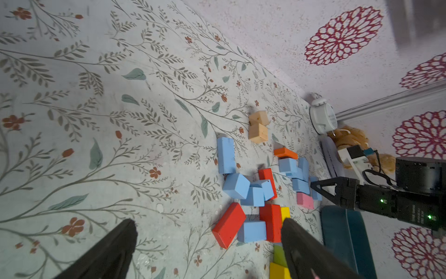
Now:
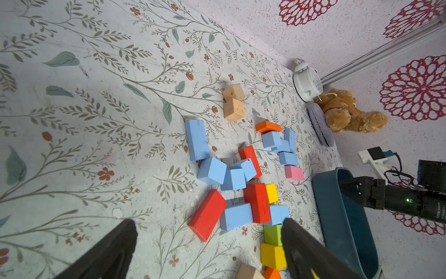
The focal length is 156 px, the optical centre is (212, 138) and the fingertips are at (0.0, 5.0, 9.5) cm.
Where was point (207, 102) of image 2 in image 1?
[235, 123]
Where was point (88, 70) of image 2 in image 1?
[151, 85]
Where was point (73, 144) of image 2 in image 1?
[135, 143]
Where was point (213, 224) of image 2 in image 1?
[233, 234]
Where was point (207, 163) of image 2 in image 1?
[233, 177]
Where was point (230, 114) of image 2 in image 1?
[254, 136]
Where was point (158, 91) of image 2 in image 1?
[199, 108]
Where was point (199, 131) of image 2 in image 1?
[229, 148]
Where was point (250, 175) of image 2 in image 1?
[268, 195]
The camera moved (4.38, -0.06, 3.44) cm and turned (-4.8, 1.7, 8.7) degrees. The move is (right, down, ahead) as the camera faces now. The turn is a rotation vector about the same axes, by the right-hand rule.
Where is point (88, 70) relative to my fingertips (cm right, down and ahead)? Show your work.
Match in image 1: (151, 85)
Lens distortion: small
Without the rotation = (151, 85) rotated by (4.8, -1.7, -8.7) degrees = (135, 80)
Shift in x = 135 − 88 = 47 px
Pixels from centre = 135 − 212 = -77 px
Depth = (focal length × move right − pixels from centre × move ahead) ÷ shift = (156 × 4.38 − (-77) × 3.44) ÷ 47 = (683.28 − (-264.88)) ÷ 47 = 948.16 ÷ 47 = 20.2 cm
Right of the camera ≈ -15.9 cm
Down from the camera ≈ -8.2 cm
From the fingertips = (right, down, depth) − fingertips = (-15.9, -8.2, 20.2) − (0.0, 5.0, 9.5) = (-15.9, -13.2, 10.7) cm
Is that point where the fingertips would close? no
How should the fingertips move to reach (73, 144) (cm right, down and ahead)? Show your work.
Match in image 1: (135, 143)
Lens distortion: small
Without the rotation = (135, 143) rotated by (4.8, -1.7, -8.7) degrees = (130, 142)
Shift in x = 130 − 73 = 57 px
Pixels from centre = 130 − 212 = -82 px
Depth = (focal length × move right − pixels from centre × move ahead) ÷ shift = (156 × 4.38 − (-82) × 3.44) ÷ 57 = (683.28 − (-282.08)) ÷ 57 = 965.36 ÷ 57 = 16.9 cm
Right of the camera = (x − centre x) × depth ÷ focal length = (73 − 212) × 16.9 ÷ 156 = -15.1 cm
Down from the camera = (y − centre y) × depth ÷ focal length = (144 − 138) × 16.9 ÷ 156 = 0.6 cm
From the fingertips = (right, down, depth) − fingertips = (-15.1, 0.6, 16.9) − (0.0, 5.0, 9.5) = (-15.1, -4.4, 7.4) cm
Is that point where the fingertips would close? no
